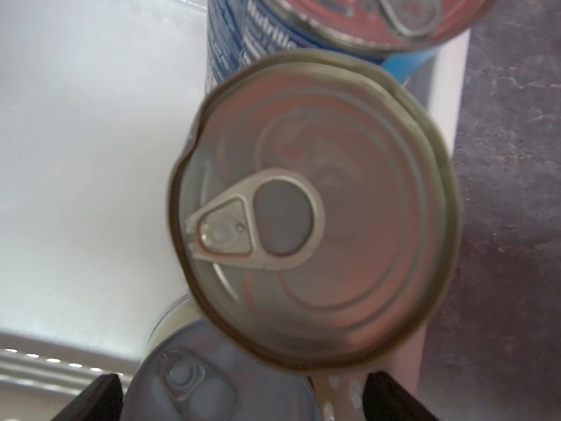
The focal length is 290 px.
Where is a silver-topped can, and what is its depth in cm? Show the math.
Pixel: (313, 192)
Opposite edges: (254, 353), (380, 68)
Apparent span = √((380 − 254)² + (353 − 68)²) = 312 px
Physical span ≈ 7.4 cm
Distance = focal length × physical span / apparent span = 290 × 7.4 / 312 = 6.9 cm
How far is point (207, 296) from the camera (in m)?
0.066
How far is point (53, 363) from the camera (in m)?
0.156
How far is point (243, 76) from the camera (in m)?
0.071
